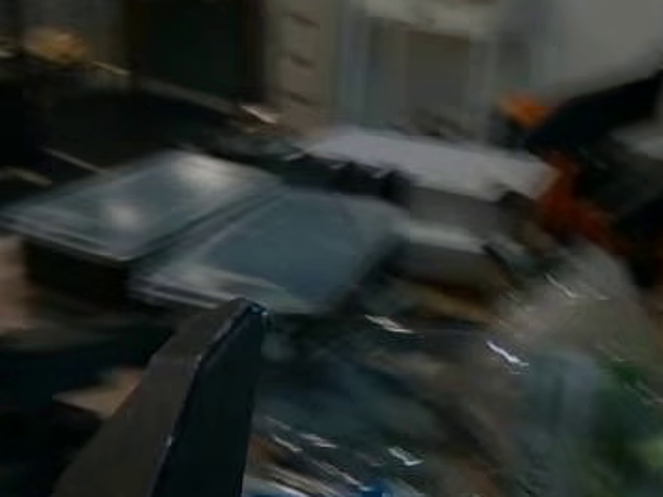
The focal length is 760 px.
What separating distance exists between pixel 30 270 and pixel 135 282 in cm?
8.4

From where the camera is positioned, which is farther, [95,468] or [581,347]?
[581,347]

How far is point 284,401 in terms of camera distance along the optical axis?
1.052ft

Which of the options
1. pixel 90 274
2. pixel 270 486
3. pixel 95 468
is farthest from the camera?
pixel 90 274

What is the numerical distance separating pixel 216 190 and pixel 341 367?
22.1cm

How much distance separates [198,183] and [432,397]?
26.2 centimetres

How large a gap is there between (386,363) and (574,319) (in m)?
0.090

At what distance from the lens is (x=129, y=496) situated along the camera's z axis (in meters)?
0.069

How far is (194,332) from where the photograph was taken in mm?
91

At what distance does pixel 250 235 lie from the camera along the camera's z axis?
17.54 inches

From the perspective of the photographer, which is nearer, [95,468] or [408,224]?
[95,468]

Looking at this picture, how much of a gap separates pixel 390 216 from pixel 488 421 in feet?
0.781

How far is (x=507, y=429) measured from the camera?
257mm

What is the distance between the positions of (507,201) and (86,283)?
0.251 m

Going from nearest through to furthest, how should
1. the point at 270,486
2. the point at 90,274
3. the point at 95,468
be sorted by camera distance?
the point at 95,468, the point at 270,486, the point at 90,274

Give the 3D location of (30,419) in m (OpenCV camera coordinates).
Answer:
(-0.104, 0.059, 0.278)

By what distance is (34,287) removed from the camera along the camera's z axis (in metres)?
0.456

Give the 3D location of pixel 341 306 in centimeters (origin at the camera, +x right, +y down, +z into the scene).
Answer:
(0.6, 2.8, 37.7)

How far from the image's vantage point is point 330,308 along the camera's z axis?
0.366 m

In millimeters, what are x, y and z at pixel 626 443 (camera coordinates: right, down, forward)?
(97, 64, 241)

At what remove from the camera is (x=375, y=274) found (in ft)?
1.414

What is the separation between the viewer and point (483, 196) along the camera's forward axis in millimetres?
472

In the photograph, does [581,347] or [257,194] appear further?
[257,194]
